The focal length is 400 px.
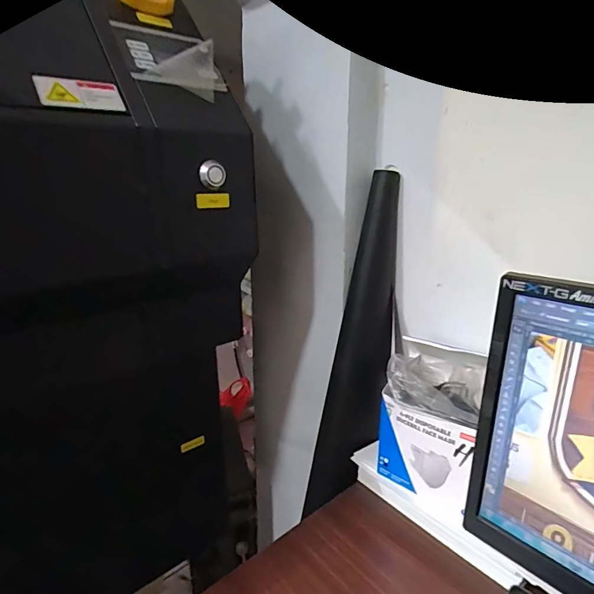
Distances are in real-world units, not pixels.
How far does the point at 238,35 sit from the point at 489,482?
2.289 ft

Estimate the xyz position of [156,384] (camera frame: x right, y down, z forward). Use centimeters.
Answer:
(-18.8, 11.7, 53.6)

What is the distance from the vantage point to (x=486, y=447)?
391 millimetres

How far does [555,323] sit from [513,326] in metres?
0.033

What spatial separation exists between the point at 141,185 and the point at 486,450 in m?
0.428

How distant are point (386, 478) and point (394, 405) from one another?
117mm

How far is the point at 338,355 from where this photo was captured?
59.6cm

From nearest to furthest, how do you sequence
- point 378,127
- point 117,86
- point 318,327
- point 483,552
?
point 117,86 → point 483,552 → point 378,127 → point 318,327

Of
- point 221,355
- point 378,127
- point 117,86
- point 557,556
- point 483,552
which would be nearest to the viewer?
point 557,556

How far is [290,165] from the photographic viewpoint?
625mm

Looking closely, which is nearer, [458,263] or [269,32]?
[458,263]

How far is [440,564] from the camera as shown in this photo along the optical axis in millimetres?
488

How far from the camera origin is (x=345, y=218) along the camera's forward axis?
561 mm

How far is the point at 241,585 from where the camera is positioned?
43.8 centimetres

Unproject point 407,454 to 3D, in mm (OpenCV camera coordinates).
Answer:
(137, 196, 496)

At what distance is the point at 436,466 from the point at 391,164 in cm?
39.1

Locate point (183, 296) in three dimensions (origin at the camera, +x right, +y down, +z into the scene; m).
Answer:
(-0.151, 0.000, 0.534)

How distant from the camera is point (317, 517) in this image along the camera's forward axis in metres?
0.527

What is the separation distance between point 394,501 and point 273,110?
1.953 ft

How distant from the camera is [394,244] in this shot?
560 mm

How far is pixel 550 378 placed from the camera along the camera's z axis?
340 mm

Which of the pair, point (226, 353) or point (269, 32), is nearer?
point (269, 32)

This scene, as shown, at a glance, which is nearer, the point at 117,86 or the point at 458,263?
the point at 117,86
